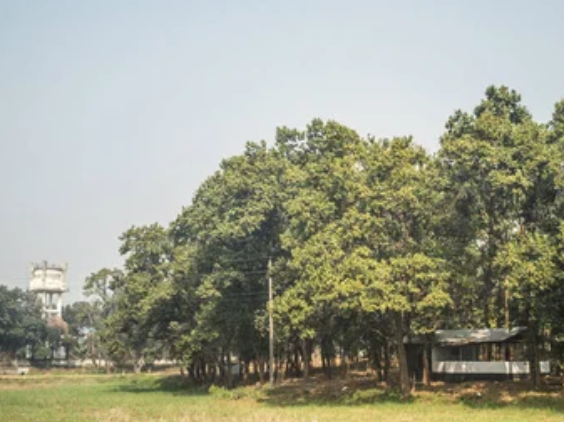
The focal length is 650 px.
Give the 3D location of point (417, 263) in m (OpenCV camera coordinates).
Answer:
(7.84, 3.04, 36.68)

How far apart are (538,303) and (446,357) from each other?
13522mm

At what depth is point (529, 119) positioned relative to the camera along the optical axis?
41259 millimetres

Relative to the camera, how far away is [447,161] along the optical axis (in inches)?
1589

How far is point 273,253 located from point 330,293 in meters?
17.7

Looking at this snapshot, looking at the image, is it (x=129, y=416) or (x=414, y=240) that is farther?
(x=414, y=240)

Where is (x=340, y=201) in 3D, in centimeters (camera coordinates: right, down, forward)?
(402, -60, 4397)

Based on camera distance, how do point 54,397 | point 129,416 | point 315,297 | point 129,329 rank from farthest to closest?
point 129,329, point 54,397, point 315,297, point 129,416

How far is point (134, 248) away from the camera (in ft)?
213

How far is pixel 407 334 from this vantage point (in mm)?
43901

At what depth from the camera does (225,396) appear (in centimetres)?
4890

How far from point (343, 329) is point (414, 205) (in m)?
11.7

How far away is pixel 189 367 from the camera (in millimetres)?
65015

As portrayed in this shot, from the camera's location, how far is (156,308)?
5807cm

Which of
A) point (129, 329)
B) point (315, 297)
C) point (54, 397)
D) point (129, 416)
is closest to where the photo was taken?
point (129, 416)

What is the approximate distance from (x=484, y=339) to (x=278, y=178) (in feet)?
70.9

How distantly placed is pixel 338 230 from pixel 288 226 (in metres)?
13.0

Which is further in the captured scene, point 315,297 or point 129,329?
point 129,329

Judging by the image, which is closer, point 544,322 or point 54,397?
point 544,322

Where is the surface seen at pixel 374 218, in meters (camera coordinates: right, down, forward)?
(5.69, 0.48, 39.56)

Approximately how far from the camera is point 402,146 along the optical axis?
135ft

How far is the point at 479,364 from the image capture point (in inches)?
1750

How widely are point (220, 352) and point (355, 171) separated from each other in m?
23.6
